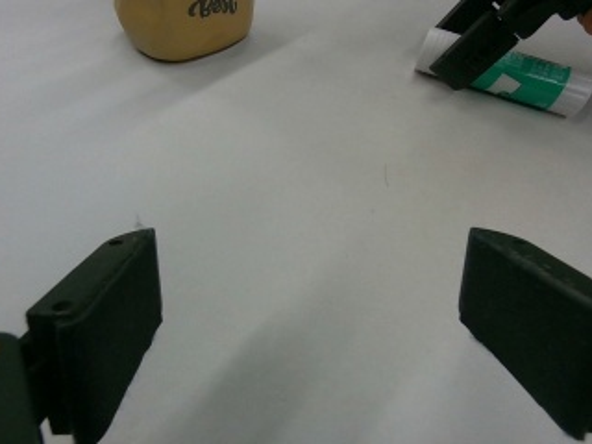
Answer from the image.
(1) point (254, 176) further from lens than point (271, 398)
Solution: yes
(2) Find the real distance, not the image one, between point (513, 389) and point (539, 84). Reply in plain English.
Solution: The direct distance between point (513, 389) and point (539, 84) works out to 0.18 meters.
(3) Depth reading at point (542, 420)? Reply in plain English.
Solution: Along the camera's viewing axis, point (542, 420) is 0.14 meters out.
